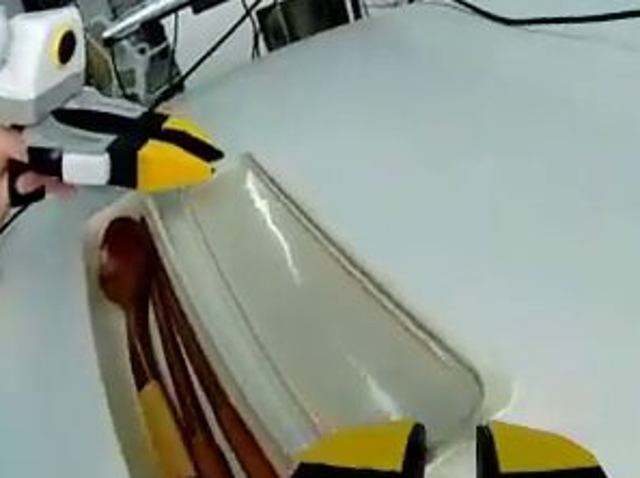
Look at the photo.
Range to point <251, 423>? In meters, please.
~0.149 m

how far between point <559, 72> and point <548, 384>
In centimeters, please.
~25.1 cm

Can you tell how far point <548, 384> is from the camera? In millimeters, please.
~122 mm

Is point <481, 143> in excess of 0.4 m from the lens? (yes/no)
no

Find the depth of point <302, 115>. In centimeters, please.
~34.0 cm

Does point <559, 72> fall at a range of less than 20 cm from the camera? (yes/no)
no

